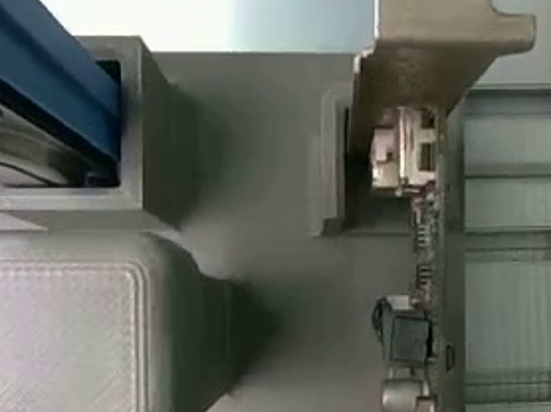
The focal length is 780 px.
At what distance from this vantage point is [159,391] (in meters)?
0.07

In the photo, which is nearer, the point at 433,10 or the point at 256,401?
the point at 433,10

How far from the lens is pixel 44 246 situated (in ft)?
0.24

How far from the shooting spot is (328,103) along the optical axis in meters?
0.18

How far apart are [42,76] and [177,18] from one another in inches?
3.89

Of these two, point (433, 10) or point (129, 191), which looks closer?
point (433, 10)

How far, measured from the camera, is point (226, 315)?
0.666 ft

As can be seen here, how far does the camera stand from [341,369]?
206mm

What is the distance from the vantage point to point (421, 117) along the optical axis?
13.2 centimetres

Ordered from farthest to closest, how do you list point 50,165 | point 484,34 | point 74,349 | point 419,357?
1. point 50,165
2. point 419,357
3. point 484,34
4. point 74,349

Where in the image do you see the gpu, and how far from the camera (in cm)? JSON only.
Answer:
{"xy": [429, 333], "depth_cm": 13.7}

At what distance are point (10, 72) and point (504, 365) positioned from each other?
149mm

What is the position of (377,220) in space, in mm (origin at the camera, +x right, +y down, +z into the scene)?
(27, 4, 206)

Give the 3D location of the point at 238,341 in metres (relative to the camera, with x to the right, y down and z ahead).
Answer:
(-0.010, 0.036, 0.208)

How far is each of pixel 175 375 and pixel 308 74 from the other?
154 mm

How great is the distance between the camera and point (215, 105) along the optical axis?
217mm

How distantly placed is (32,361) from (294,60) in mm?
158

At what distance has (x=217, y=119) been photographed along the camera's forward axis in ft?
0.71
